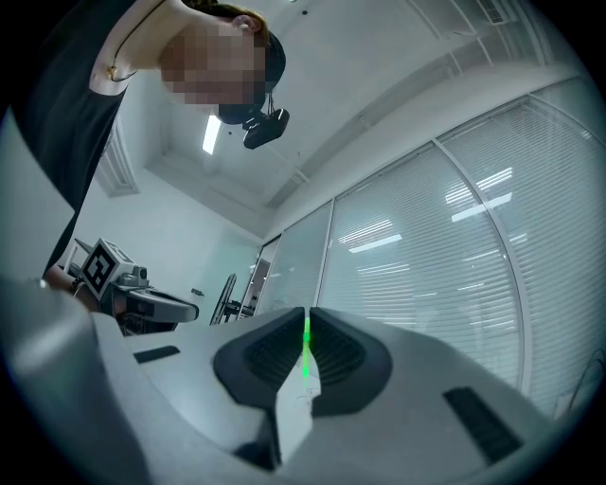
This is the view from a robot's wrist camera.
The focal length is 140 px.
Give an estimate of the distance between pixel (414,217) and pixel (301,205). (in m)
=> 1.703 m
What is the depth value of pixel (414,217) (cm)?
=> 70.5 cm
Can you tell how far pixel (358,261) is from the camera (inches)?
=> 35.4 in
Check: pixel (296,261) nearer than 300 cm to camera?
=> Yes
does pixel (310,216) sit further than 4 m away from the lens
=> No
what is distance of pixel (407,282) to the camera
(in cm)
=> 58.9 cm
